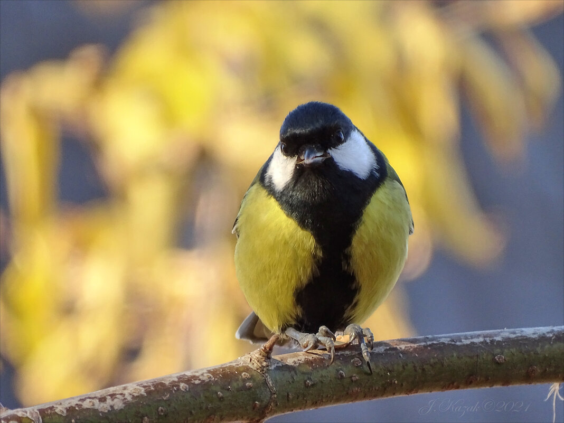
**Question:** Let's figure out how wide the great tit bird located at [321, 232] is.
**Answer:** 6.0 centimeters.

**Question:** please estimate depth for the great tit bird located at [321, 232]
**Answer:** 34.4 centimeters.

